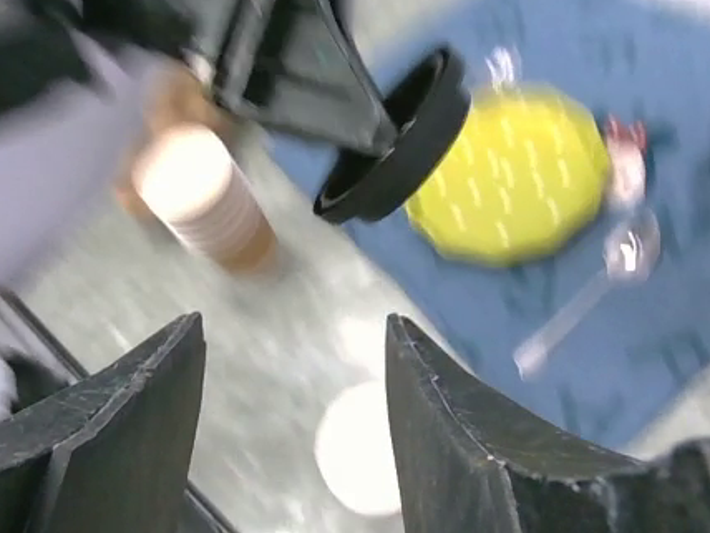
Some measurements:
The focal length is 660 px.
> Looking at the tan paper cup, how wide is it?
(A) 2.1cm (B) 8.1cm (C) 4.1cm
B
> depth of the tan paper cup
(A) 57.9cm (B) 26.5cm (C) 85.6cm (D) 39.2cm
A
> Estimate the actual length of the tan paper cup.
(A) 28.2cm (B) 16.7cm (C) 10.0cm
B
